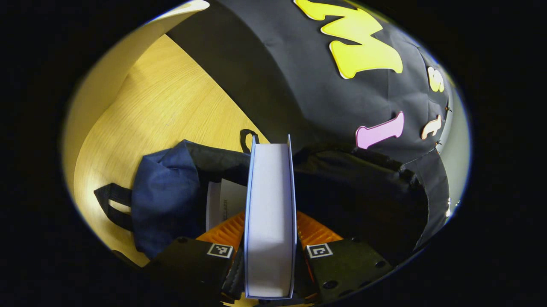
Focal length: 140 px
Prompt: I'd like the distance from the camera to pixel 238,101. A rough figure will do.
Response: Its depth is about 374 mm.

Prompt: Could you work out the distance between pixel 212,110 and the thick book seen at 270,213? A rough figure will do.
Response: My estimate is 290 mm.

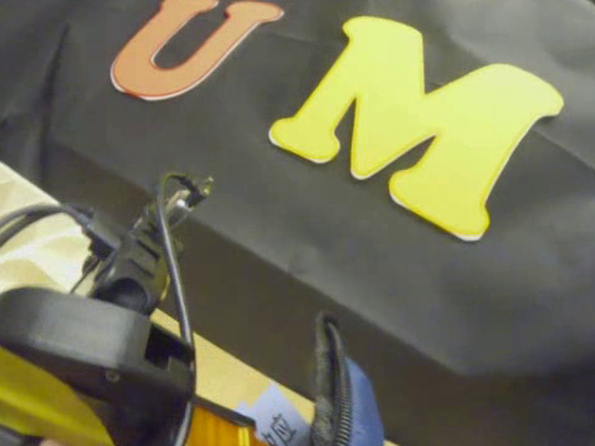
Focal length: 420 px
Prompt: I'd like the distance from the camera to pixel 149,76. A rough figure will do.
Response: Its depth is about 746 mm.

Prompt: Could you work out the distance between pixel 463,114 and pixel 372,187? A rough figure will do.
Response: My estimate is 180 mm.

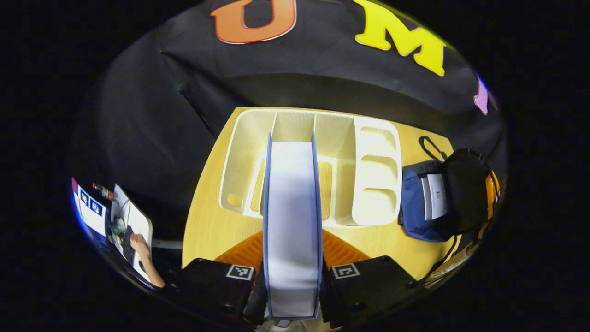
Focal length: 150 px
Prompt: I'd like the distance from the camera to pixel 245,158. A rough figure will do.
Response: Its depth is about 342 mm.

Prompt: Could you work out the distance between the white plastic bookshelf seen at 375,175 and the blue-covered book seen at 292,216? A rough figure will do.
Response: My estimate is 217 mm.

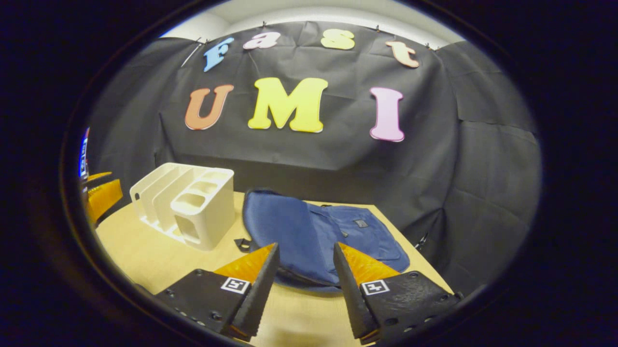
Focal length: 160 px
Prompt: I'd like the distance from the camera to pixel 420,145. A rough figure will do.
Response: Its depth is about 596 mm.

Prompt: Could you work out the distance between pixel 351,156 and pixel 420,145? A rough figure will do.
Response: My estimate is 366 mm.

